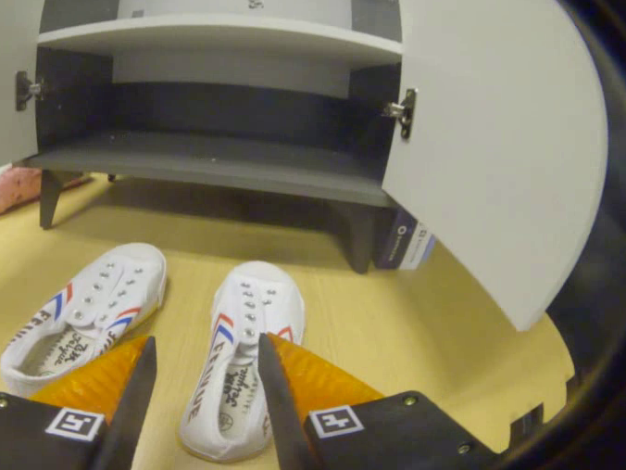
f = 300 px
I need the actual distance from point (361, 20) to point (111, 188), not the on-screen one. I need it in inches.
Around 25.2 in, point to point.
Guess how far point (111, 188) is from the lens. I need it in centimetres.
46.3 cm, roughly.
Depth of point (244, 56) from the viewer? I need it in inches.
About 18.0 in.
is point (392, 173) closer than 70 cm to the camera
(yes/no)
yes
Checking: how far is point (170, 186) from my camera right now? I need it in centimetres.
It's about 52.1 cm away.
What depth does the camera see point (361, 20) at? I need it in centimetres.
Close to 44.0 cm.
